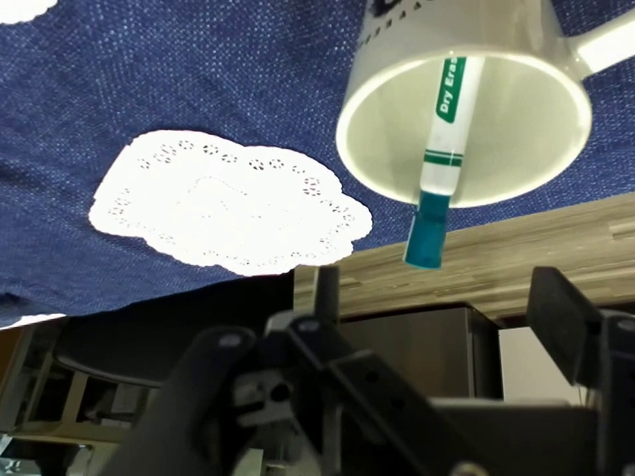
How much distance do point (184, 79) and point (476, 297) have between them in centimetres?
250.0

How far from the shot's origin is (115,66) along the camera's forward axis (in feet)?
0.919

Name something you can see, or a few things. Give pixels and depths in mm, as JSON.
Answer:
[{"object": "marker", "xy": [444, 156], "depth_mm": 209}]

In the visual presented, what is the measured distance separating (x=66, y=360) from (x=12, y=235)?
47.7 cm

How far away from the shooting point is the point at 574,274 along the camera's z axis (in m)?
2.221

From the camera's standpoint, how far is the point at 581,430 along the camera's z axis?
86mm

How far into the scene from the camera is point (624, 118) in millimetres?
281

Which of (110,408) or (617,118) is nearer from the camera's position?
(617,118)

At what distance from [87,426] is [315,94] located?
11.445 ft

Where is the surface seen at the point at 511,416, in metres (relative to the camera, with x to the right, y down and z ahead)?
(0.037, 0.034, 0.091)

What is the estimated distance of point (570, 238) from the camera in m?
1.908

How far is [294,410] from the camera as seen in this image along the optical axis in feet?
0.392

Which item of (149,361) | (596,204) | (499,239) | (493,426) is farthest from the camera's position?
(499,239)

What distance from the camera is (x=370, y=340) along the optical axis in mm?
2907

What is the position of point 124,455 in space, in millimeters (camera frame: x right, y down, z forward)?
(-32, 37, 83)

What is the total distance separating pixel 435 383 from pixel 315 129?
2476 millimetres

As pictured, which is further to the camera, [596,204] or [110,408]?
[110,408]

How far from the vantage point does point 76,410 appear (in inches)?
121.87
